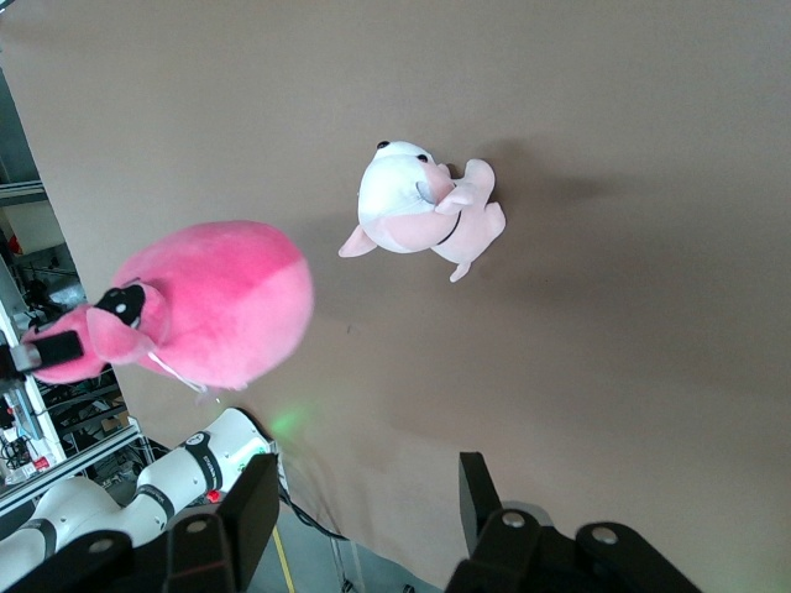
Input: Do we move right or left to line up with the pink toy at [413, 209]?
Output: Right
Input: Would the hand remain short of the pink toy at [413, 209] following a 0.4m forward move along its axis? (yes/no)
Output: No
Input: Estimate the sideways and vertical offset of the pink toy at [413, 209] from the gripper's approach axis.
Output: Right 0.028m, up 0.110m
